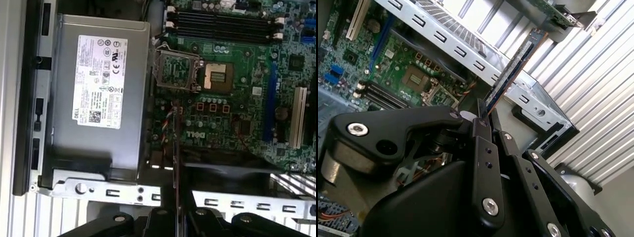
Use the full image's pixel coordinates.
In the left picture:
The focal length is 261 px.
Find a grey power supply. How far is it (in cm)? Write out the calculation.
Location: (98, 98)
Edges: (93, 157), (106, 19)
Size in pixels = √((106 - 93)² + (157 - 19)²) = 139 px
Actual size ≈ 12.0 cm
Depth = focal length × actual size / size in pixels = 261 × 12.0 / 139 = 22.5 cm
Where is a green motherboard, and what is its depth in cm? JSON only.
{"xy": [243, 98], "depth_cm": 37.1}
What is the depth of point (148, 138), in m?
0.373
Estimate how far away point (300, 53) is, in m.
0.369
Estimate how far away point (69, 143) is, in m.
0.227
